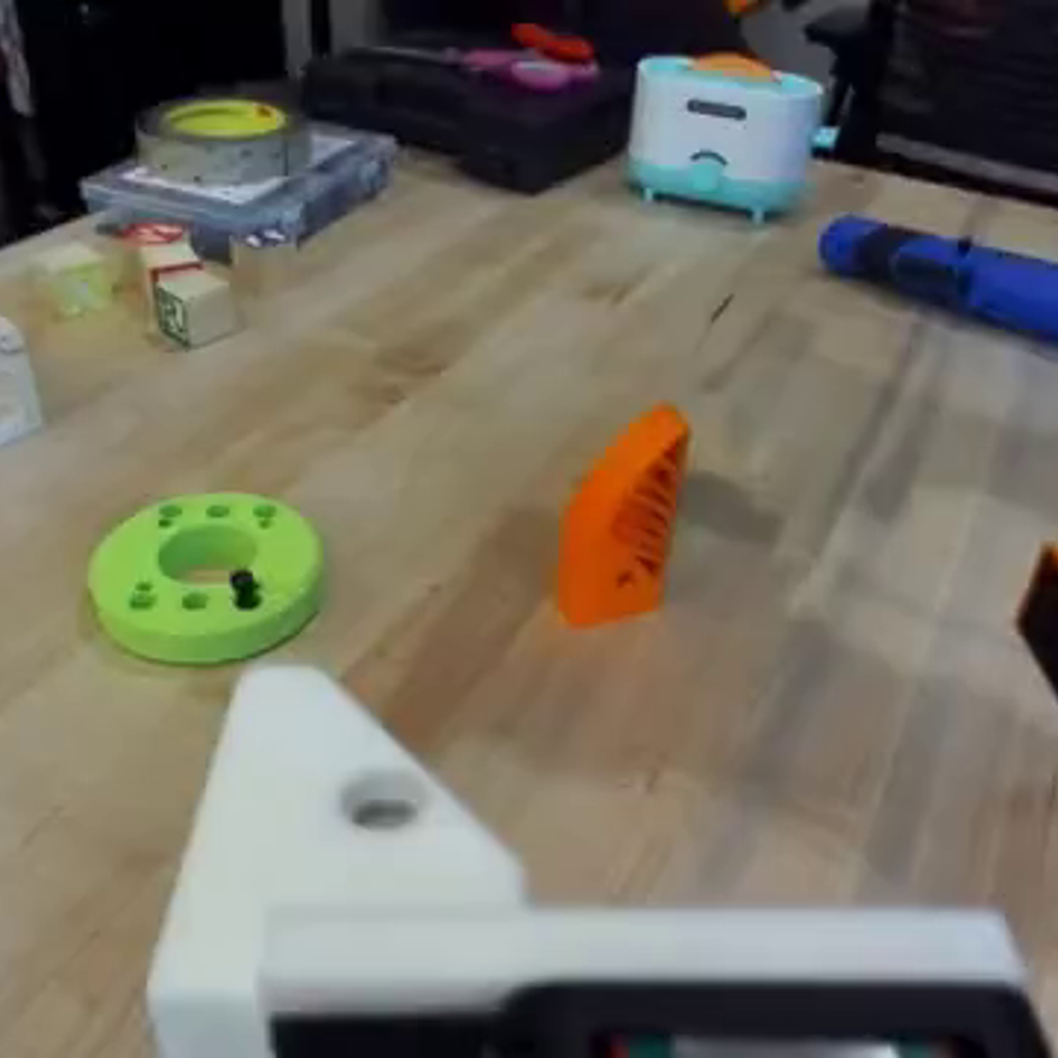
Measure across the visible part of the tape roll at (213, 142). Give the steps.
Physical size ≈ 10.6 cm
Opposite edges: (139, 141), (307, 141)
Size in pixels = 307 - 139 = 168 px
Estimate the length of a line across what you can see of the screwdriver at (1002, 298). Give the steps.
Physical size ≈ 4.3 cm
Opposite edges: (994, 325), (1016, 255)
Size in pixels = sqrt((1016 - 994)^2 + (325 - 255)^2) = 73 px
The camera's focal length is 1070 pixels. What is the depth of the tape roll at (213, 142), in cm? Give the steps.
Distance = focal length * physical size / size in pixels = 1070 * 10.6 / 168 = 67.5 cm
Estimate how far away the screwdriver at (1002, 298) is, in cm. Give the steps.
Distance = focal length * physical size / size in pixels = 1070 * 4.3 / 73 = 63.0 cm
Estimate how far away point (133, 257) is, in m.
0.630
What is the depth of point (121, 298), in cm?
63.4
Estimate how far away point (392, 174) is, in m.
0.825
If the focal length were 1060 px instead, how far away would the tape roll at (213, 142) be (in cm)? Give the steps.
Distance = focal length * physical size / size in pixels = 1060 * 10.6 / 168 = 66.9 cm
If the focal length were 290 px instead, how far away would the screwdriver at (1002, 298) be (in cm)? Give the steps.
Distance = focal length * physical size / size in pixels = 290 * 4.3 / 73 = 17.1 cm
